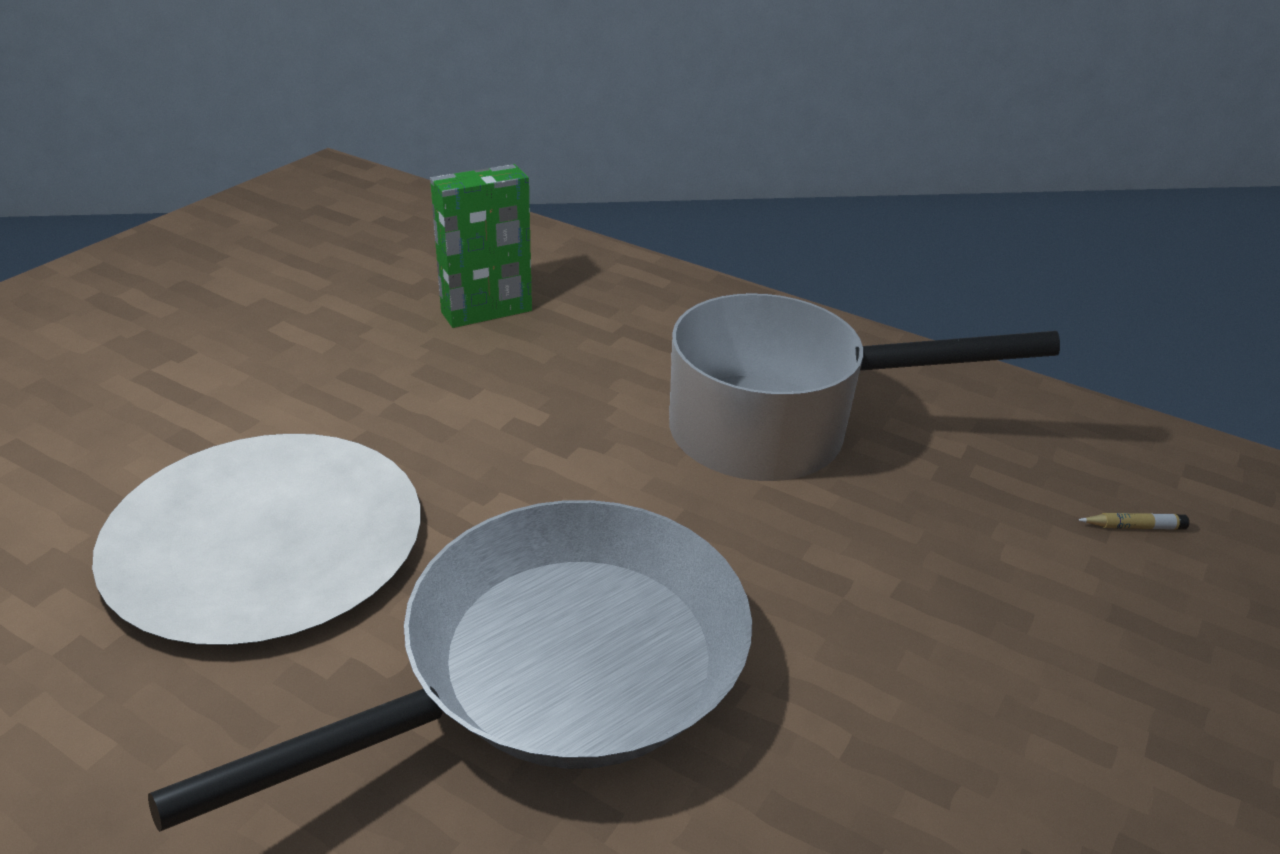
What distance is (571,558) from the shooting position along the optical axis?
2.726ft

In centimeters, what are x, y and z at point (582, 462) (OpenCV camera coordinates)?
(-5.1, 3.2, 94.1)

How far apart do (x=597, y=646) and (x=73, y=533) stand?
0.435m

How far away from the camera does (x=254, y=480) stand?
0.894 meters

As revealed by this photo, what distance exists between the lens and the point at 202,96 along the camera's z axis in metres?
2.844

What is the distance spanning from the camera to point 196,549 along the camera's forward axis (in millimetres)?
825

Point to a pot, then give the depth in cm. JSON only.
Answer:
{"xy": [790, 362], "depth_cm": 103.8}

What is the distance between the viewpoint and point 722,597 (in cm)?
77.1

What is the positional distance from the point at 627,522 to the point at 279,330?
0.490 m

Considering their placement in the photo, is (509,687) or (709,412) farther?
(709,412)

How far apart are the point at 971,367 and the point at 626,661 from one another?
54.5 centimetres

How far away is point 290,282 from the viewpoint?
1181mm

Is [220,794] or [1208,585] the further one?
[1208,585]

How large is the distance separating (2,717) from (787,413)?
612 millimetres

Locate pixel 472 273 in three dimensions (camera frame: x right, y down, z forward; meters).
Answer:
(-0.173, -0.159, 1.090)

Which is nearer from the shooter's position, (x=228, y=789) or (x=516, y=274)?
(x=228, y=789)

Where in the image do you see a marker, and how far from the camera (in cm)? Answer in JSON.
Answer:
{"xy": [1139, 521], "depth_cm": 89.0}

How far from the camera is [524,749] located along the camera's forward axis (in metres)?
0.639

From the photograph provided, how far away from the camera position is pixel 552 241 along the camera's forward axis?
1289 millimetres
